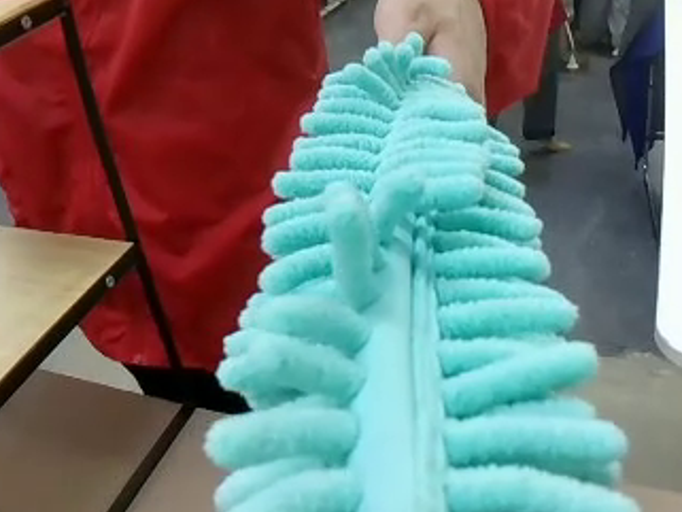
Could you tell me how far apart the duster at (408, 436) and the spot at pixel (634, 64) really are (cm)? 235 centimeters
How far is the duster at (408, 436) from where the picture was taken (cm)? 9 centimeters or so.
Which one's further back, the spot at pixel (1, 462) or the spot at pixel (619, 192)? The spot at pixel (619, 192), by depth.
What's the z-distance of the spot at pixel (328, 487) from the camera (cm)? 9 centimeters from the camera.
The spot at pixel (634, 64) — depth (cm)? 218 centimeters.
